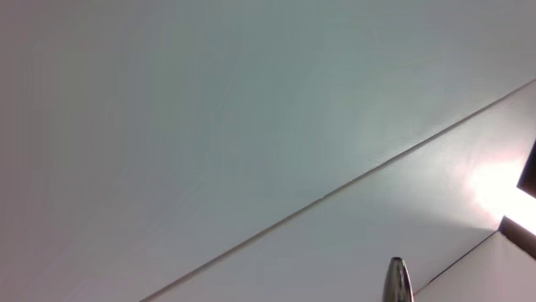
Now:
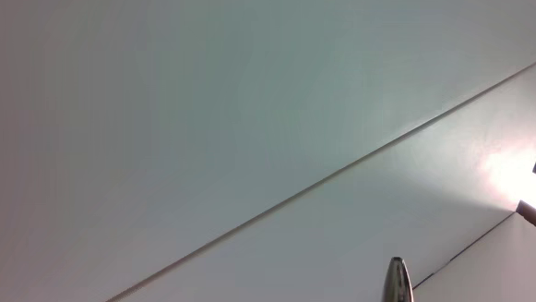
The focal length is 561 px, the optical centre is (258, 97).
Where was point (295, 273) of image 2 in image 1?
[282, 296]
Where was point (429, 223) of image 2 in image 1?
[413, 244]
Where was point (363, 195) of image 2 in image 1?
[350, 218]
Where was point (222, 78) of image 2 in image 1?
[216, 110]
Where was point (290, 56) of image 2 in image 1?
[281, 87]
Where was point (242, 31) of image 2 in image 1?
[236, 65]
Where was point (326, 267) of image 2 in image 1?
[312, 289]
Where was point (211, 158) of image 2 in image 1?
[203, 186]
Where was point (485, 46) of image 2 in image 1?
[470, 74]
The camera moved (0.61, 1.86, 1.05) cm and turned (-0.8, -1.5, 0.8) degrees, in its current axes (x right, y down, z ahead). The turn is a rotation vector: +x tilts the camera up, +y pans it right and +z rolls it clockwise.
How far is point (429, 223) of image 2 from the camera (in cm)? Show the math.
In image 1: (413, 244)
Lens distortion: small
Corrected for the turn = (413, 244) rotated by (0.8, 1.5, -0.8) degrees = (430, 234)
Parallax in y = 234 − 223 = 11 px
Pixels from centre = 234 − 97 = 137 px
Depth = (focal length × move down − pixels from centre × move ahead) / parallax = (561 × 1.86 − 137 × 1.05) / 11 = (1043.46 − 143.85) / 11 = 899.61 / 11 = 81.8 cm
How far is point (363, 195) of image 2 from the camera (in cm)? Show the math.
In image 1: (350, 218)
Lens distortion: small
Corrected for the turn = (350, 218) rotated by (0.8, 1.5, -0.8) degrees = (366, 209)
Parallax in y = 209 − 195 = 14 px
Pixels from centre = 209 − 97 = 112 px
Depth = (focal length × move down − pixels from centre × move ahead) / parallax = (561 × 1.86 − 112 × 1.05) / 14 = (1043.46 − 117.6) / 14 = 925.86 / 14 = 66.1 cm
